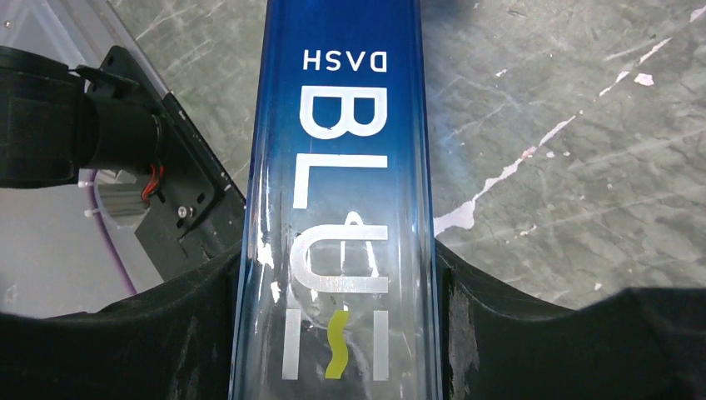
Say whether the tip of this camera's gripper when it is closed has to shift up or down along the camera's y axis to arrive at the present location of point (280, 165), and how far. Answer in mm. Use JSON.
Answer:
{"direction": "up", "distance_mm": 29}

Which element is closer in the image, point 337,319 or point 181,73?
point 337,319

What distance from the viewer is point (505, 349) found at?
0.203 ft

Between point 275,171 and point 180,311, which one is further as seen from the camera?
point 275,171

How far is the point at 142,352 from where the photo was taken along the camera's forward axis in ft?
0.202

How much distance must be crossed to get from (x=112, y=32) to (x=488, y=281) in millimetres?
445

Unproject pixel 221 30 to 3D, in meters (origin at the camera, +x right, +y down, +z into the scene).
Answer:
(-0.120, -0.147, 0.314)

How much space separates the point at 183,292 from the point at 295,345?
0.032m

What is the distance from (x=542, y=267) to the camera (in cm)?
22.0

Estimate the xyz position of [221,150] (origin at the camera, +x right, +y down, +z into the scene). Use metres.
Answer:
(-0.122, -0.042, 0.319)

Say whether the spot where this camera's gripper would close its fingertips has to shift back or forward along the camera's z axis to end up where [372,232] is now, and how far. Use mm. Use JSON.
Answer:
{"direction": "back", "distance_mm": 41}

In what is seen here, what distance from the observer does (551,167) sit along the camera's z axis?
21.6 cm

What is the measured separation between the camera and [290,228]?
10.8 cm

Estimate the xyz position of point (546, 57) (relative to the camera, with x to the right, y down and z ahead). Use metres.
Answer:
(0.112, -0.084, 0.215)

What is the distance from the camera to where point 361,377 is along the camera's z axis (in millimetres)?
96

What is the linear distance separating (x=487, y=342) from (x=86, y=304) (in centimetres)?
47.3

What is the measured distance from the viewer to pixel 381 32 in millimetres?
130

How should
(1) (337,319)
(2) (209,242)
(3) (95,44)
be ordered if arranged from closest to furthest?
(1) (337,319) < (2) (209,242) < (3) (95,44)

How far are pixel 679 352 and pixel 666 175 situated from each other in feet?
0.703

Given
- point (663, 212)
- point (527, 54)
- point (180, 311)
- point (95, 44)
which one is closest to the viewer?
point (180, 311)

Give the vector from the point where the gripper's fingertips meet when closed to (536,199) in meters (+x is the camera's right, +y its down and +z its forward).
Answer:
(0.114, -0.018, 0.071)

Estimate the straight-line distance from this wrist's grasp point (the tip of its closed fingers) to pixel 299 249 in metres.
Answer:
0.045

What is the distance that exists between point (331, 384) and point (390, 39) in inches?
4.43

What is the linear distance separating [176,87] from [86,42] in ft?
0.492

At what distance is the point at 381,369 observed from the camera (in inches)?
3.80

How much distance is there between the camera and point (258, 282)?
103 millimetres

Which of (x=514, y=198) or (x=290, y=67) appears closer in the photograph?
(x=290, y=67)
